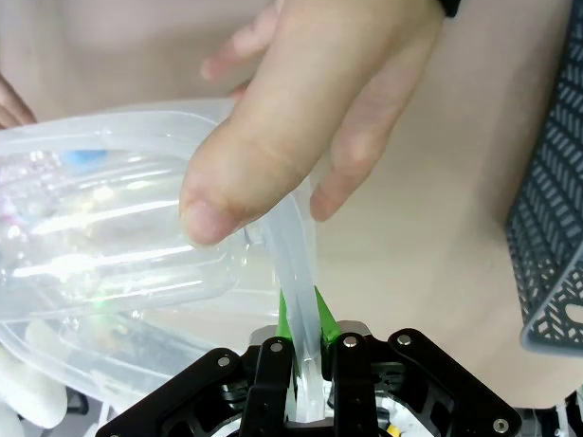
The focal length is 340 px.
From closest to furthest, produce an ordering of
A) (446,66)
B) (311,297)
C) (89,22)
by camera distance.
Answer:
(311,297), (446,66), (89,22)

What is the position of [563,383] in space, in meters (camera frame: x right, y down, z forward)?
(0.435, 0.260, 0.378)

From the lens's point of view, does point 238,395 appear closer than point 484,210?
Yes

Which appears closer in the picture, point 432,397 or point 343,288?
point 432,397

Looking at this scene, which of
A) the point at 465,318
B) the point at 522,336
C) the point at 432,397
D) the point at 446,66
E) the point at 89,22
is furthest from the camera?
the point at 465,318

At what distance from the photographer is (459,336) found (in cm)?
36.9

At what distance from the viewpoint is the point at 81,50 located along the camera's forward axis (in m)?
0.282

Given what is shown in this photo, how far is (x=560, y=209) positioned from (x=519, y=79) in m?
0.107

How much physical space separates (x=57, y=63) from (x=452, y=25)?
391 millimetres

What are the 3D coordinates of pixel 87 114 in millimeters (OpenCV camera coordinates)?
(-226, -117, 325)

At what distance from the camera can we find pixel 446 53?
0.711ft

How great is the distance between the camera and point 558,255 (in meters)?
0.167

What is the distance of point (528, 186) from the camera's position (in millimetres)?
236

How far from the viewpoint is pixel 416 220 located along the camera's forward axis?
301 millimetres

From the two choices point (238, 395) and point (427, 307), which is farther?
point (427, 307)

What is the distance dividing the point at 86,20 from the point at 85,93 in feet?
0.268

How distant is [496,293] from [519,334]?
89 mm

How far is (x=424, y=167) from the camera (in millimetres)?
272

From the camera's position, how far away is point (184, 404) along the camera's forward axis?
8.5cm

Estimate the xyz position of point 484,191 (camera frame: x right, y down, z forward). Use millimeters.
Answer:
(168, -24, 268)

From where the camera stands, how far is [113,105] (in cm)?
31.1

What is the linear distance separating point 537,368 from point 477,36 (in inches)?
17.45

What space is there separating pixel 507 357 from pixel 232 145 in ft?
1.528
